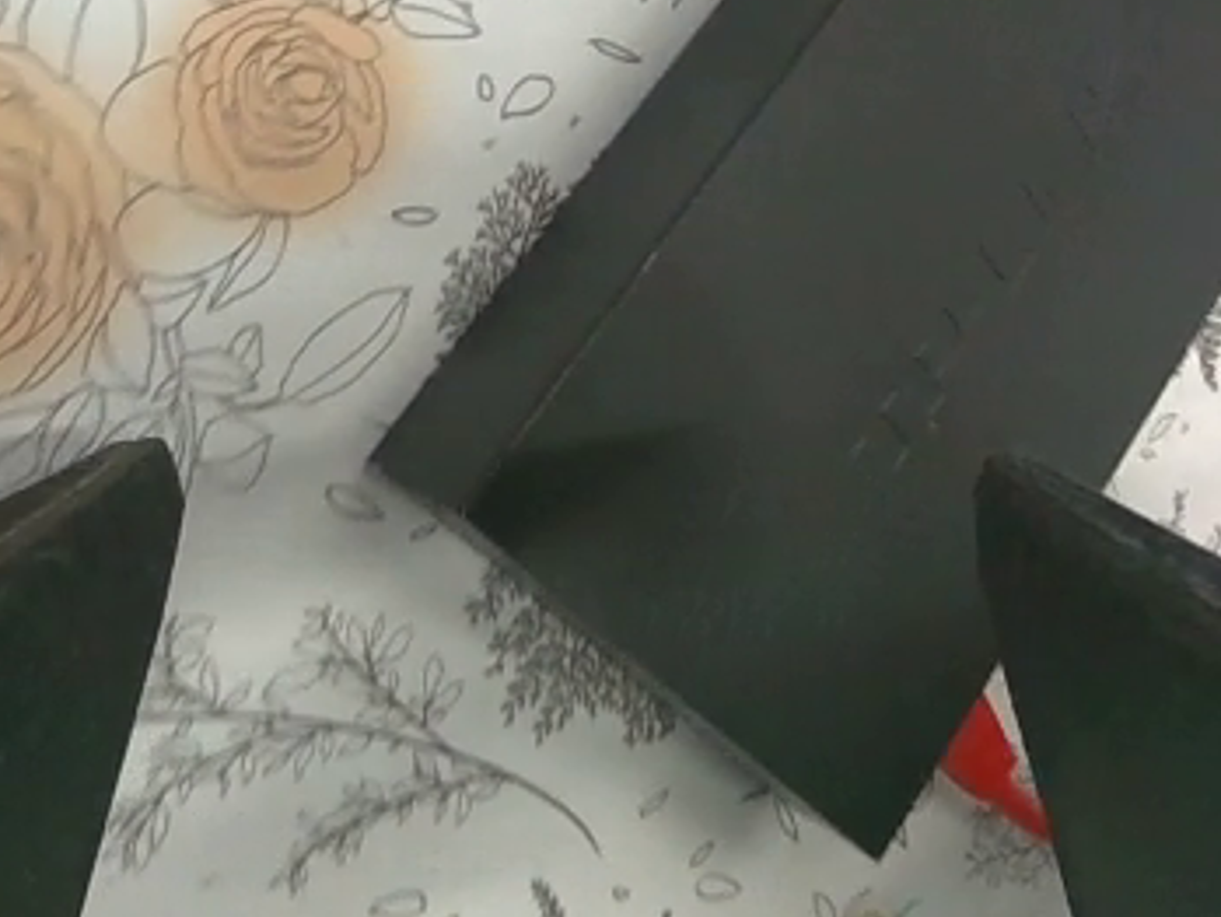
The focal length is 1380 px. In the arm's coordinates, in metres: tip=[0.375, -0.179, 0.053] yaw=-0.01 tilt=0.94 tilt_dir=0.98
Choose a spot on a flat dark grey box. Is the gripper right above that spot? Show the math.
Flat dark grey box: at (893, 239)
Spot straight below the gripper: (521, 468)
Gap right in the image ≈ 0.058 m
Gap up in the image ≈ 0.025 m
Image right, in the arm's axes = (cos(yaw), sin(yaw)) = (cos(-0.01), sin(-0.01)) = (1.000, -0.010)
Image up, in the arm's axes = (-sin(yaw), cos(yaw)) = (0.010, 1.000)
Move = gap right × image right + gap up × image up = 0.058 × (1.000, -0.010) + 0.025 × (0.010, 1.000) = (0.058, 0.024) m
New position = tip + move = (0.375, -0.179) + (0.058, 0.024) = (0.433, -0.155) m
Distance to move = √(0.058² + 0.024²) = 0.063 m
Lined up (within 0.02 m)? 0.063 ≥ 0.02, so no
